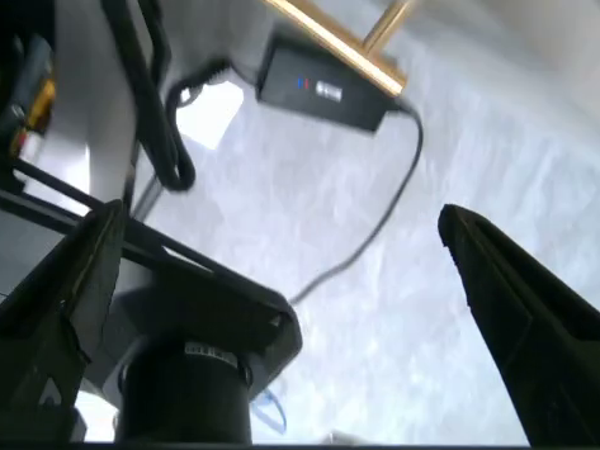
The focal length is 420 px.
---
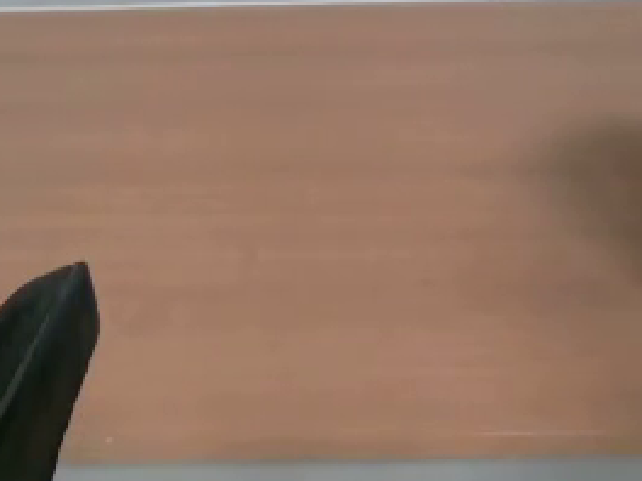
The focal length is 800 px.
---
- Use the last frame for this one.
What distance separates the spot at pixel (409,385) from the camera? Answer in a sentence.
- The photo places the spot at pixel (409,385) at a depth of 41.5 centimetres.
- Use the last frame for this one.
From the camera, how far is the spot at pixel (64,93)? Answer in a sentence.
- The depth of the spot at pixel (64,93) is 71.1 centimetres.
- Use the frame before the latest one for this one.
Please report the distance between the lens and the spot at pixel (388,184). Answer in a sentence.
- The spot at pixel (388,184) is at a depth of 74.3 centimetres.
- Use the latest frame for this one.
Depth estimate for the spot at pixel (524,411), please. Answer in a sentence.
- The distance from the camera to the spot at pixel (524,411) is 39.8 centimetres.
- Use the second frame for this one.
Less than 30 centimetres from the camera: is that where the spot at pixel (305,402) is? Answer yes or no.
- No.
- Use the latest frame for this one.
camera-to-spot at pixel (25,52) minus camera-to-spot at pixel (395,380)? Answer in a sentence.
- The camera's distance to the spot at pixel (25,52) is greater than its distance to the spot at pixel (395,380) by 37.1 centimetres.
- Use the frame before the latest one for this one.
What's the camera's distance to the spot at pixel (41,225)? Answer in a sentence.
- In camera coordinates, the spot at pixel (41,225) has a depth of 20.6 centimetres.
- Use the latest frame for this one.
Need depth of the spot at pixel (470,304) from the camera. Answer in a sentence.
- The scene depth at the spot at pixel (470,304) is 46.8 centimetres.
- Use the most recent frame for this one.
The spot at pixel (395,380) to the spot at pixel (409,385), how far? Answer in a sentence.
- The distance separating the spot at pixel (395,380) and the spot at pixel (409,385) is roughly 0.8 centimetres.
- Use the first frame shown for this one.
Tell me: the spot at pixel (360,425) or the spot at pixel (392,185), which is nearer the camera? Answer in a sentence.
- From the camera's viewpoint, the closer of the spot at pixel (360,425) and the spot at pixel (392,185) is the spot at pixel (392,185).
